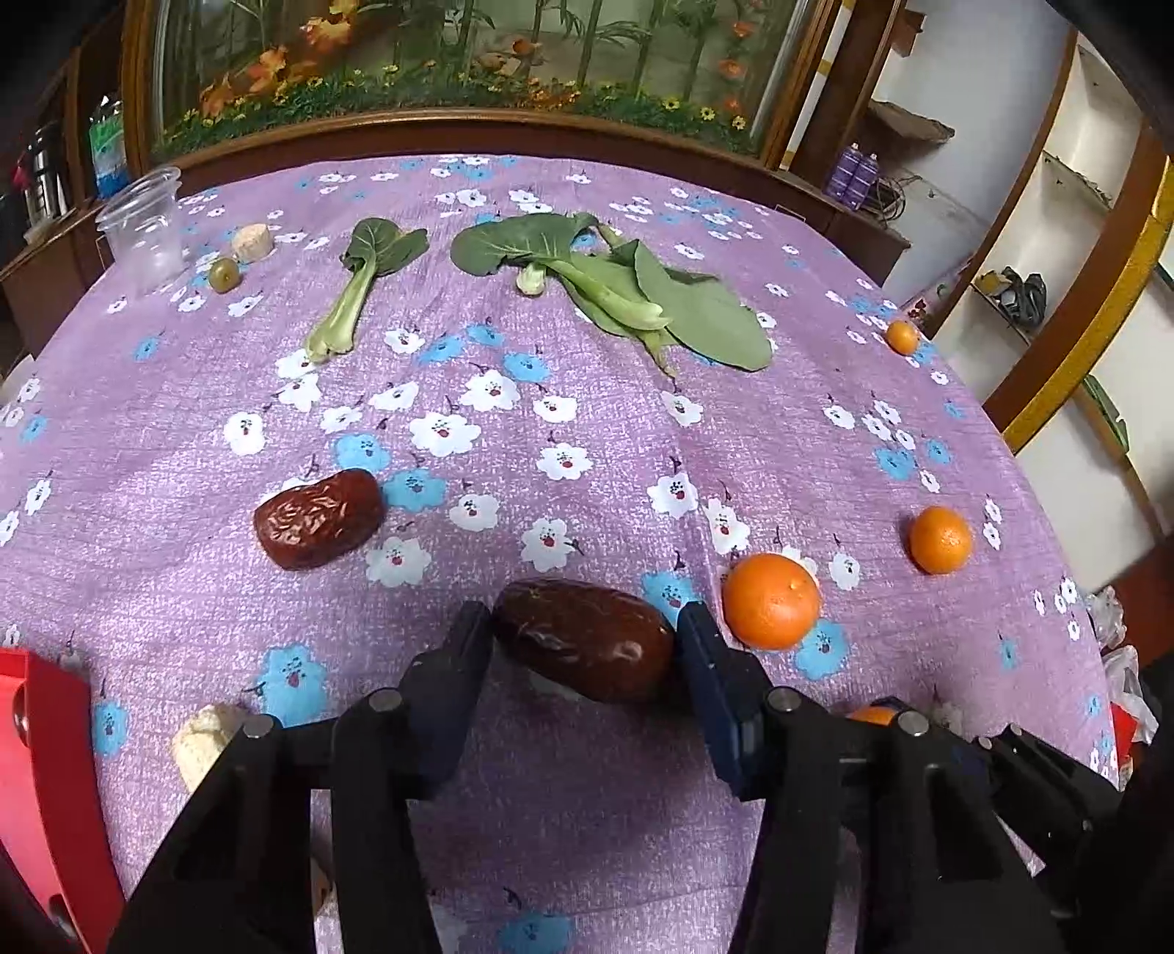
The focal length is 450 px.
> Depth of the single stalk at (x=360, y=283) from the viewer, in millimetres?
208 mm
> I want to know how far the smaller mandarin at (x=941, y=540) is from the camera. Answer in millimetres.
167 mm
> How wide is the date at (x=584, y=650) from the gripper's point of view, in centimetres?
2.9 cm
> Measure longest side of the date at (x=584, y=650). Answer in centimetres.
4.8 cm
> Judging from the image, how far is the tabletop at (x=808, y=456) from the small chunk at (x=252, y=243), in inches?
14.9 in
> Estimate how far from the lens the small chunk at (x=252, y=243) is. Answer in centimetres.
21.2 cm
